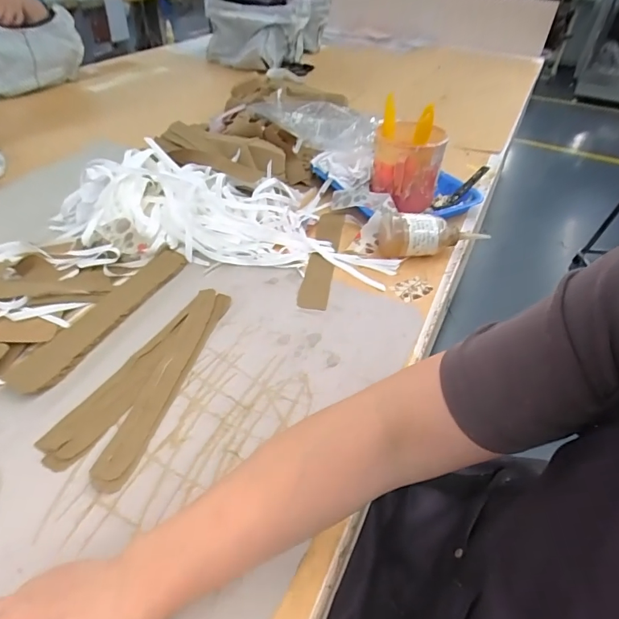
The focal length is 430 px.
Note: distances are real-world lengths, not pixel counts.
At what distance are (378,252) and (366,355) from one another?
209 millimetres

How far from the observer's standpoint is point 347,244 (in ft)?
2.256

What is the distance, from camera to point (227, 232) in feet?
2.074

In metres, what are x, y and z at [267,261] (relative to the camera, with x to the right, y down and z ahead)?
(-0.062, -0.069, 0.623)

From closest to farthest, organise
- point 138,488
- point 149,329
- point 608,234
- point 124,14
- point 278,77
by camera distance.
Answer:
point 138,488 → point 149,329 → point 278,77 → point 608,234 → point 124,14

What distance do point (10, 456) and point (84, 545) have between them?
0.402ft

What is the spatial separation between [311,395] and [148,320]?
0.233 meters

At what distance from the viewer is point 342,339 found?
524 mm

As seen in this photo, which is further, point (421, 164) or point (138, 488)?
point (421, 164)

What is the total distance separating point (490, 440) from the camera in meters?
0.266

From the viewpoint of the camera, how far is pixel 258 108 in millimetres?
857

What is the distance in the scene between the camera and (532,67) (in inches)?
58.08

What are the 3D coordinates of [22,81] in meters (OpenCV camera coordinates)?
(-0.686, -0.546, 1.025)

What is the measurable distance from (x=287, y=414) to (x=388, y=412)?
7.03 inches

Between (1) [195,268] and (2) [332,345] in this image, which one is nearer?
(2) [332,345]

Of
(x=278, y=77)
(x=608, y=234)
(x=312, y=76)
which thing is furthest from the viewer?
(x=608, y=234)

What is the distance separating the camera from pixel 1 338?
47.9cm

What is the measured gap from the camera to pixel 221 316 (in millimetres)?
547

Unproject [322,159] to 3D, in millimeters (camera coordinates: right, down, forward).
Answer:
(25, -281, 800)

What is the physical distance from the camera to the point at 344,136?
2.667 feet

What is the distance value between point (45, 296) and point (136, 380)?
183mm

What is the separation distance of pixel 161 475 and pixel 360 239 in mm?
441

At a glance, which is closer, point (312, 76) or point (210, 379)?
point (210, 379)
